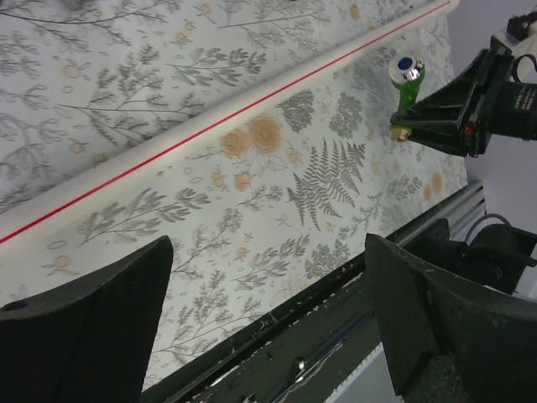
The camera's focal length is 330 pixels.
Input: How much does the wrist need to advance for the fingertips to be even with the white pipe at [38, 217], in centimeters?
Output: approx. 4.1 cm
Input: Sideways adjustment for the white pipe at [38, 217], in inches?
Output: left 5.6 in
